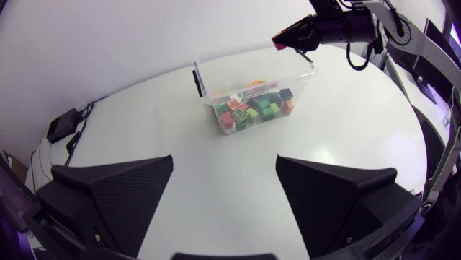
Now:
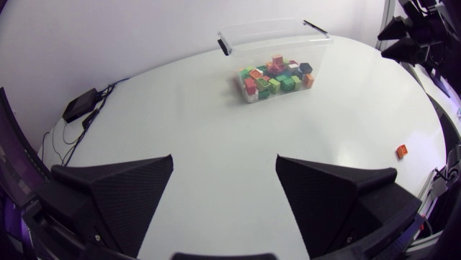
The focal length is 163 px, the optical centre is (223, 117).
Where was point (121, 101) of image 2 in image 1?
[101, 125]
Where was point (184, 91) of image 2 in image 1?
[161, 117]
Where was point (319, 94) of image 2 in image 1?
[298, 120]
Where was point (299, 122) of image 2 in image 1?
[275, 154]
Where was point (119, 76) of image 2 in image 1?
[97, 94]
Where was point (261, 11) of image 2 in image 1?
[242, 22]
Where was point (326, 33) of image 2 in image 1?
[311, 62]
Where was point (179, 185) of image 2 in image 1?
[166, 218]
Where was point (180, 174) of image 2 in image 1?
[166, 208]
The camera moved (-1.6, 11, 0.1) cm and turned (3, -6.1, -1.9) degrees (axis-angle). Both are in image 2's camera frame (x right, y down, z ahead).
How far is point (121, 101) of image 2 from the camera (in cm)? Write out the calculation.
Same point in image 1: (101, 125)
Lens distortion: too large to triangulate
Depth by eye ≈ 57.6 cm
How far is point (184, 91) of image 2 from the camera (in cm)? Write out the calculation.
Same point in image 1: (161, 117)
Lens distortion: small
Corrected for the turn = (161, 117) rotated by (-3, 6.1, 1.9) degrees = (180, 124)
Disparity in y = 124 − 91 = 33 px
Pixels from centre = 124 − 117 = 7 px
Depth = (focal length × move down − pixels from centre × move ahead) / disparity = (163 × 11 − 7 × 0.1) / 33 = (1793 − 0.7) / 33 = 1792.3 / 33 = 54.3 cm
